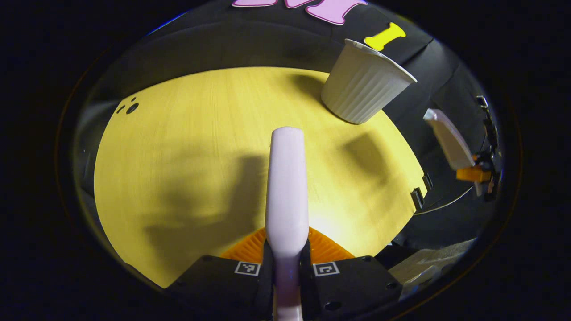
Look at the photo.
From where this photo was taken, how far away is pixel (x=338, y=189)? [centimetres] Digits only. 20.5
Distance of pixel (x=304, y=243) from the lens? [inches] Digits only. 3.8
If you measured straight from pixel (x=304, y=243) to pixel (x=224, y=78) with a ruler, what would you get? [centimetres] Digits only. 38.4
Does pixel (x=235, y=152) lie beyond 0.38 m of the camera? No.
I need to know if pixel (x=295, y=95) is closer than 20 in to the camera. Yes.
